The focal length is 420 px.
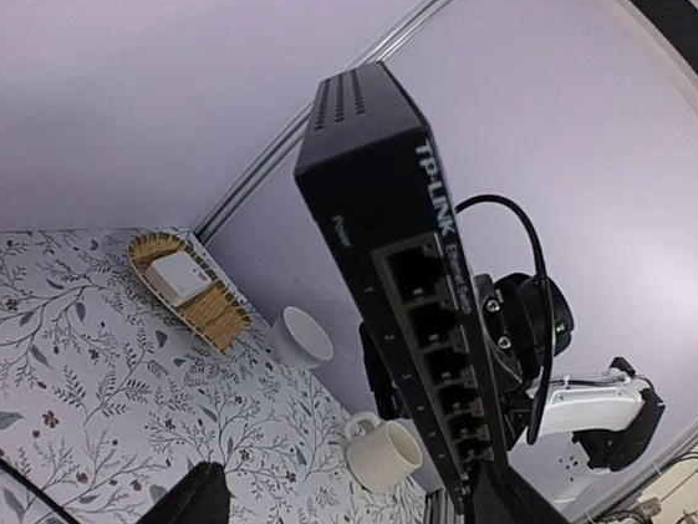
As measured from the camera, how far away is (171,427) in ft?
1.371

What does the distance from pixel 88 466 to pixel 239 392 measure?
0.904 ft

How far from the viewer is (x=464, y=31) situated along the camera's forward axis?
72.9 centimetres

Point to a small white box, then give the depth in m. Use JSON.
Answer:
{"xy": [187, 289], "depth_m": 0.577}

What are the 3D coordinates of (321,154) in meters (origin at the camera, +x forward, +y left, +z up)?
(0.073, 0.005, 0.019)

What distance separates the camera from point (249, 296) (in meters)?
0.850

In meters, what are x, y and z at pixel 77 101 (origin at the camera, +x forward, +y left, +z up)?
(0.357, 0.280, 0.167)

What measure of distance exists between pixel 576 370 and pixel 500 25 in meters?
0.690

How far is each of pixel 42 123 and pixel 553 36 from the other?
0.848 meters

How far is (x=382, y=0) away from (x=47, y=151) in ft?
1.838

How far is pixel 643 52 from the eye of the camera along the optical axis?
0.646 metres

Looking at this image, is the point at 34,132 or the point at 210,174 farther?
the point at 210,174

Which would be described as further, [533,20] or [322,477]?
[533,20]

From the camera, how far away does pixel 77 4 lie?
266 mm

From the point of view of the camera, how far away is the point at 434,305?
0.088m

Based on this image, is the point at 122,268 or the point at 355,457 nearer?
the point at 122,268

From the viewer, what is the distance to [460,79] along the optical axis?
29.10 inches

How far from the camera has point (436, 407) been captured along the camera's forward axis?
0.108 m
